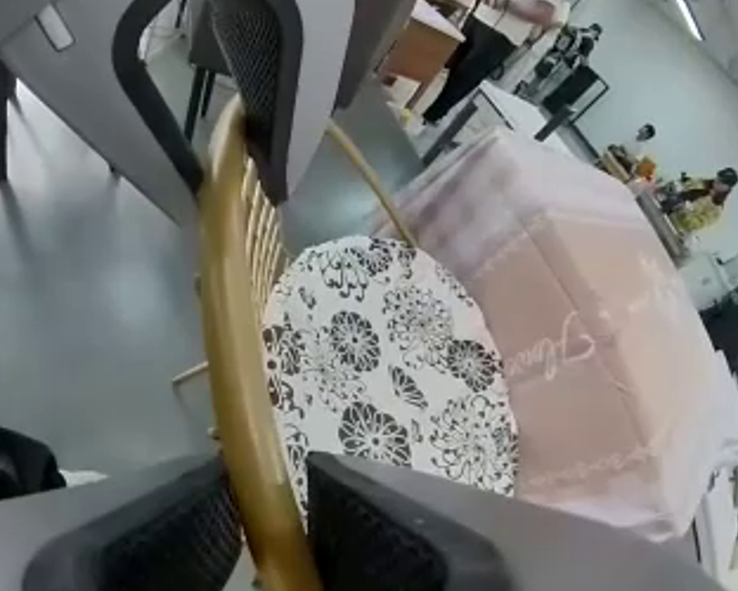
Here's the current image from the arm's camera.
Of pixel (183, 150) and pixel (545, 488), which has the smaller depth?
Pixel (183, 150).
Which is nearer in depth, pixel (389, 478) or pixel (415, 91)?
Pixel (389, 478).
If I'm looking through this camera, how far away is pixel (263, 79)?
10.8cm.
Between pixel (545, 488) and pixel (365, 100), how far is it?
183.8cm.
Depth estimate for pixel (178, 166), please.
10.1cm.
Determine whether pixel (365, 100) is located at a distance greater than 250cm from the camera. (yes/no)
No.
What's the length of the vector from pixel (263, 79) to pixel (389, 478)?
13.4cm.
